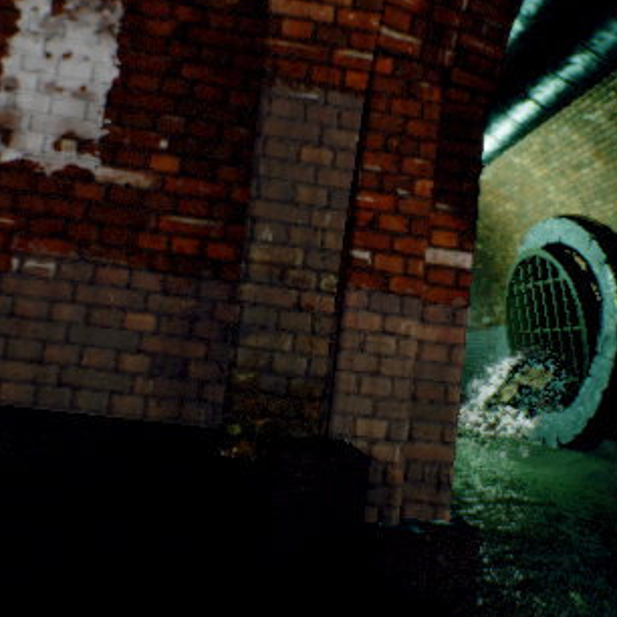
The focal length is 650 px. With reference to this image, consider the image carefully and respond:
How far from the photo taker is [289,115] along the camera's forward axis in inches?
111

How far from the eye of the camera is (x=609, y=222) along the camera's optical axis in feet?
28.0

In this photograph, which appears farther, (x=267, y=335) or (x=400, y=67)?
(x=400, y=67)

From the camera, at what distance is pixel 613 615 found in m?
3.81

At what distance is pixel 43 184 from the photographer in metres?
2.89

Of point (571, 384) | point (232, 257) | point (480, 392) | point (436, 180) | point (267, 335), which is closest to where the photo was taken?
point (267, 335)

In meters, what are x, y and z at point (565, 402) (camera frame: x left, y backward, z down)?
(-3.79, -9.48, 1.37)

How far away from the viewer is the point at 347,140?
286 centimetres

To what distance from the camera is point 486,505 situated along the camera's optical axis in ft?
22.2

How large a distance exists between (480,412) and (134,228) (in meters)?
10.7

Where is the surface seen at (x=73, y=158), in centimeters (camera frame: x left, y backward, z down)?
(106, -291, -68)

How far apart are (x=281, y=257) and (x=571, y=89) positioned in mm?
4036

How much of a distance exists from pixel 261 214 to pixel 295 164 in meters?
0.27

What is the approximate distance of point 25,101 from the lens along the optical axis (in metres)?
2.90

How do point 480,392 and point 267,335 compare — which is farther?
point 480,392

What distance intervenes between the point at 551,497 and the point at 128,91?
611 centimetres

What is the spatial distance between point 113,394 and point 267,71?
1.58 meters

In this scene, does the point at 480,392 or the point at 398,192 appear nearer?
the point at 398,192

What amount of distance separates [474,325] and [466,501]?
283 inches

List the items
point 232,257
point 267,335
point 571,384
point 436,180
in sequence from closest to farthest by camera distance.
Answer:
point 267,335 → point 232,257 → point 436,180 → point 571,384

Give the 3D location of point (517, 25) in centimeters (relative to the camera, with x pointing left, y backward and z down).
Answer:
(-176, -529, -239)

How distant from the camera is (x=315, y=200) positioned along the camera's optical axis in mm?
2829

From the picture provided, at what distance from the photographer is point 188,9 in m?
3.02
